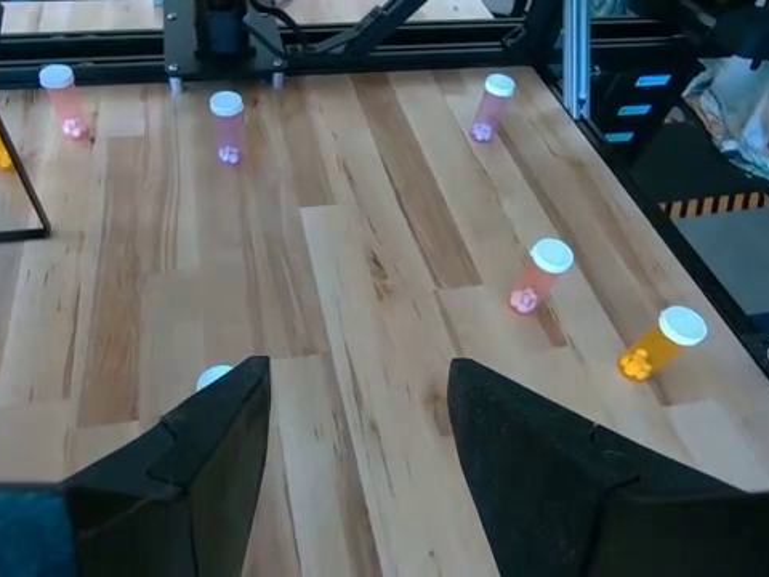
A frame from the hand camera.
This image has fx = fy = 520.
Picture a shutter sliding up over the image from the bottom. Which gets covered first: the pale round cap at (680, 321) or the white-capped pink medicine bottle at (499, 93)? The pale round cap.
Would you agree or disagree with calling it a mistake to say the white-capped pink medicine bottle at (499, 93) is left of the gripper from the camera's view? Agree.
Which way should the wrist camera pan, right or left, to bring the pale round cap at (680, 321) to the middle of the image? Right.
